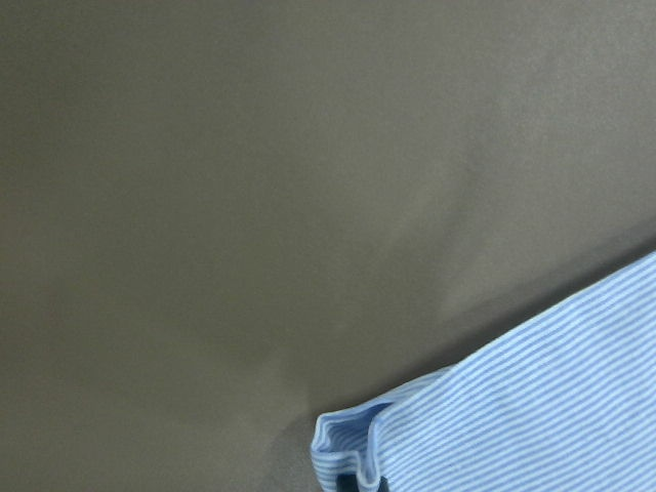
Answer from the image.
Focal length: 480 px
distance from camera to the spot at pixel [97, 220]:
6.2 in
straight-line distance the spot at pixel [580, 325] to the spot at pixel [285, 162]:
4.9 in
the spot at pixel [285, 162] camera range:
6.4 in
